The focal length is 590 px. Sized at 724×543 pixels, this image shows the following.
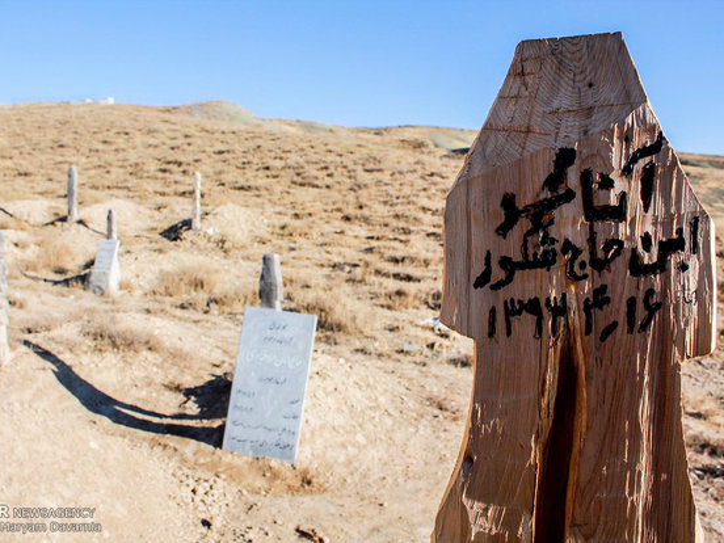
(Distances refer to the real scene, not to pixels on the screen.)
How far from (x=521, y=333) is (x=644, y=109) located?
0.67m

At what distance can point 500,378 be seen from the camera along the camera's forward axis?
5.39 feet

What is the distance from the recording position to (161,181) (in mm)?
20828

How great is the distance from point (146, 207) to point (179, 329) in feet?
35.1

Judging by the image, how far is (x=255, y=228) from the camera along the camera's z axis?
14.9 meters

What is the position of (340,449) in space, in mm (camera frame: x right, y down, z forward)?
(-184, 1504, 4986)

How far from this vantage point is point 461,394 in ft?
20.4

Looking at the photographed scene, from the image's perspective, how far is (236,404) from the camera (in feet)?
15.8

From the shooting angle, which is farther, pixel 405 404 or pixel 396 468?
pixel 405 404

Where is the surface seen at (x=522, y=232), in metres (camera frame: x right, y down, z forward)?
(0.44, -0.11, 1.61)

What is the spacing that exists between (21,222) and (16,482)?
1222 cm

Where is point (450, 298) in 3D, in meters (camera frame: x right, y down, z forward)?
(0.25, 0.08, 1.68)

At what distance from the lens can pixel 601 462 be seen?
1.58 meters

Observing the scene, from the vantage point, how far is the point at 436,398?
6.07 m

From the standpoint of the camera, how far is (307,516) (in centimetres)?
404

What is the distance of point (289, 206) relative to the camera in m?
17.9

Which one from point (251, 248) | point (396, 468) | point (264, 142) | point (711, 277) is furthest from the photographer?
point (264, 142)

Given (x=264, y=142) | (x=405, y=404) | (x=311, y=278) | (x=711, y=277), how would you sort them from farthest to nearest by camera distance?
1. (x=264, y=142)
2. (x=311, y=278)
3. (x=405, y=404)
4. (x=711, y=277)

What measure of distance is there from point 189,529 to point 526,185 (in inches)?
128

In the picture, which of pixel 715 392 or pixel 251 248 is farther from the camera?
pixel 251 248

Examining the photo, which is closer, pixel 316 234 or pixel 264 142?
pixel 316 234

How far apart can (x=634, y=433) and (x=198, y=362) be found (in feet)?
17.6

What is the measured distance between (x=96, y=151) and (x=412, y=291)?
22.0 meters
